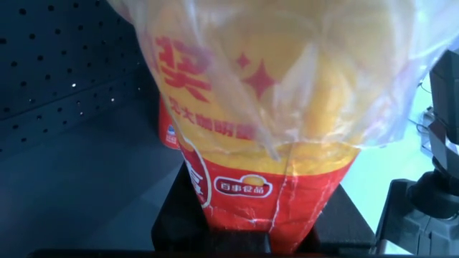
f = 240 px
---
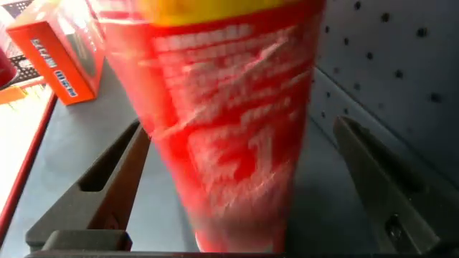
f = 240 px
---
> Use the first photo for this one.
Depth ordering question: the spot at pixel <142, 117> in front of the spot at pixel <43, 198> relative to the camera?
No
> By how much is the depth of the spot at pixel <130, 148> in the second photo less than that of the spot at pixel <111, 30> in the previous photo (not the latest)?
21 cm
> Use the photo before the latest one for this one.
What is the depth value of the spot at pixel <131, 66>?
36 cm
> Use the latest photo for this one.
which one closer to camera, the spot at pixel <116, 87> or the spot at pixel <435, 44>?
The spot at pixel <435, 44>
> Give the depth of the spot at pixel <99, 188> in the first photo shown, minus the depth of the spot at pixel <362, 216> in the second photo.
10 cm
